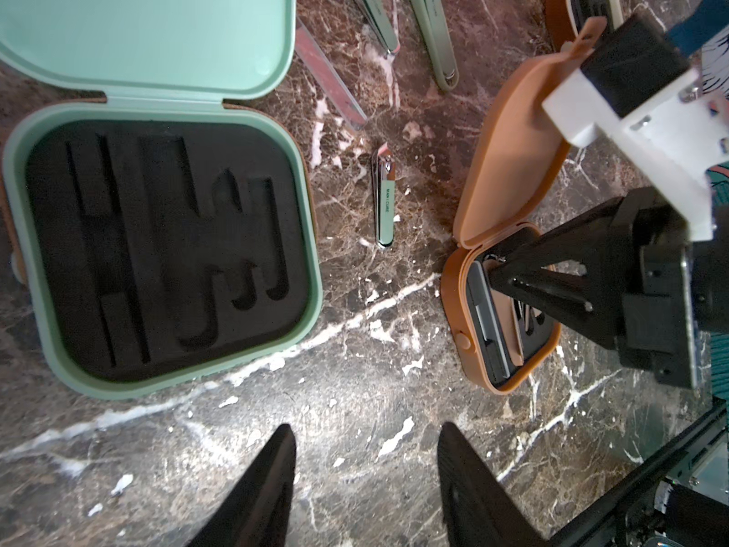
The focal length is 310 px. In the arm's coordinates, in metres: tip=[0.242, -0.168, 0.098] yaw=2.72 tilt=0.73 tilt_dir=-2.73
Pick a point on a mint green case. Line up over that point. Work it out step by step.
Mint green case: at (169, 58)
Where the gripper would land: (285, 371)
Error right in the picture ~ -0.056 m
Error up in the picture ~ 0.129 m
Picture right, in the arm's axes = (cos(yaw), sin(yaw)) = (cos(2.72), sin(2.72)) = (-0.912, 0.409)
Picture up, in the arm's axes = (-sin(yaw), cos(yaw)) = (-0.409, -0.912)
Move = error right * picture right + error up * picture up = -0.056 * (-0.912, 0.409) + 0.129 * (-0.409, -0.912) = (-0.002, -0.141) m
New position = tip + move = (0.242, -0.168) + (-0.002, -0.141) = (0.240, -0.309) m
Length of the move = sqrt((-0.002)**2 + (-0.141)**2) = 0.141 m
Lined up before the move (within 0.02 m)? 0.141 >= 0.02, so no
